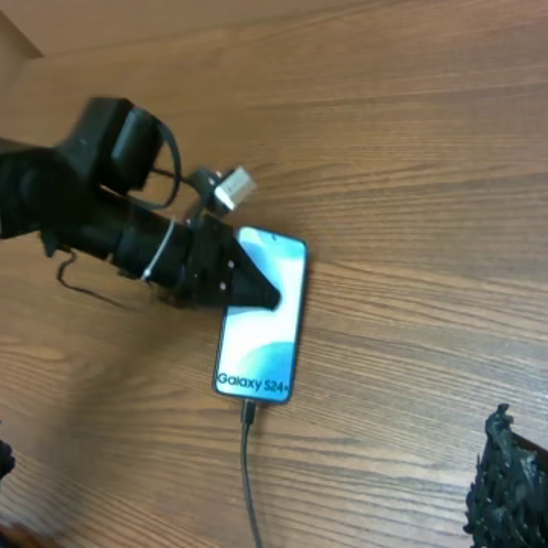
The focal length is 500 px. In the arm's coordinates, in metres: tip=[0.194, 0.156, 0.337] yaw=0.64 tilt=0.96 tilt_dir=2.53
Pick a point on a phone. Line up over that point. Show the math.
Phone: pixel (262, 332)
Going straight down, the gripper lands at: (427, 503)
Offset right in the image ≈ -0.122 m
Offset up in the image ≈ 0.146 m
Image right, in the arm's axes = (cos(yaw), sin(yaw)) = (cos(0.64), sin(0.64)) = (0.802, 0.597)
Image up, in the arm's axes = (-sin(yaw), cos(yaw)) = (-0.597, 0.802)
Move = offset right × image right + offset up × image up = -0.122 × (0.802, 0.597) + 0.146 × (-0.597, 0.802) = (-0.185, 0.044) m
Target = tip + move = (0.194, 0.156) + (-0.185, 0.044) = (0.009, 0.200) m
Length of the move = √((-0.185)² + 0.044²) = 0.190 m
Lined up already (within 0.02 m)? 0.190 ≥ 0.02, so no
